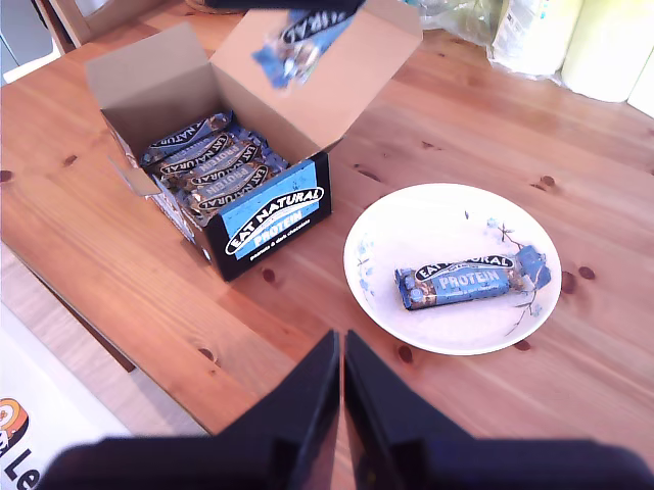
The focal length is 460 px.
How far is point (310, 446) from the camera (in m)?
0.080
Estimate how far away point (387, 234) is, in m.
0.477
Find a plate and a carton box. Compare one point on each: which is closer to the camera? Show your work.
Plate: pixel (421, 225), depth ≈ 48.7 cm
Carton box: pixel (153, 86), depth ≈ 54.8 cm
Compare the depths: 48.7 < 54.8
Closer: plate
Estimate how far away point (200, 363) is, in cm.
41.5
